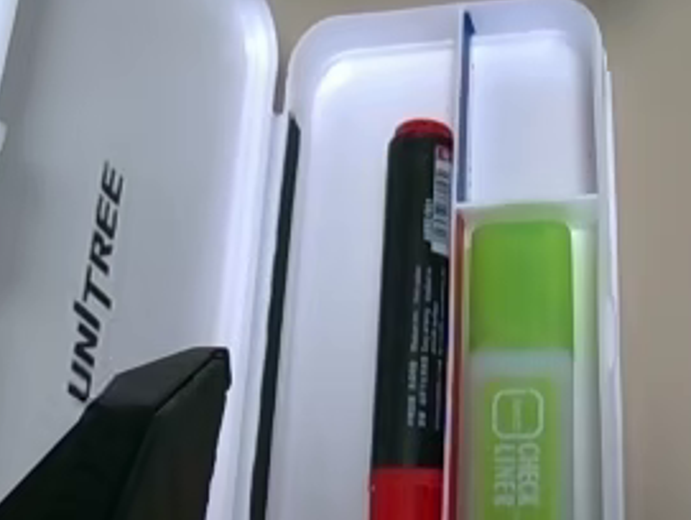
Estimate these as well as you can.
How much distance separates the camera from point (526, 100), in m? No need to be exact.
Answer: around 0.27 m
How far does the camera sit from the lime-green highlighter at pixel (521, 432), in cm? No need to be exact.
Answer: around 22 cm
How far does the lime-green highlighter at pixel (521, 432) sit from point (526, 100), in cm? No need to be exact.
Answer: around 10 cm
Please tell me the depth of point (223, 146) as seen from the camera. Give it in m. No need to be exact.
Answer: around 0.27 m
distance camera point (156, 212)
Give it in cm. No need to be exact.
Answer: around 24 cm
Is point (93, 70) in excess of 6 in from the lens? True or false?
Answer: true
